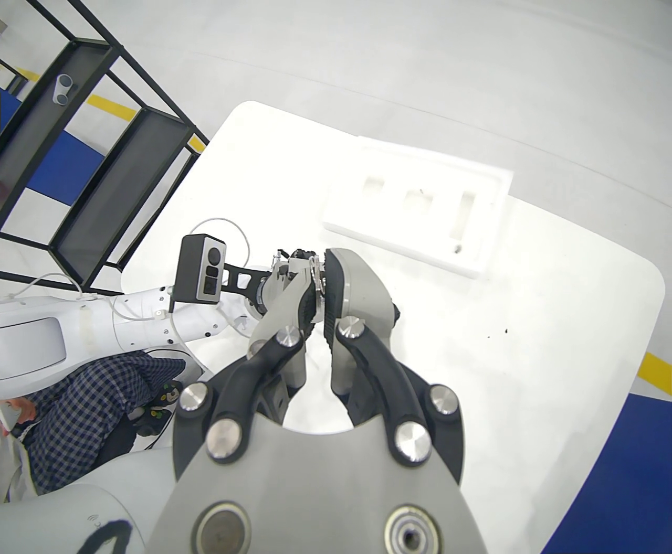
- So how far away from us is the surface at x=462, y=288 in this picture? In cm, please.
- Estimated at 44.6 cm.
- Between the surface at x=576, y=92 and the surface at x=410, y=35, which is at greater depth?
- The surface at x=410, y=35 is farther.
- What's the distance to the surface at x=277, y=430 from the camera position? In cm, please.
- The surface at x=277, y=430 sits about 6.1 cm away.
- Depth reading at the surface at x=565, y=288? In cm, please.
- 40.7 cm, roughly.
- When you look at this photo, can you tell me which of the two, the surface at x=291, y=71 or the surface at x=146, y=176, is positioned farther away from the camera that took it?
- I'd go with the surface at x=291, y=71.
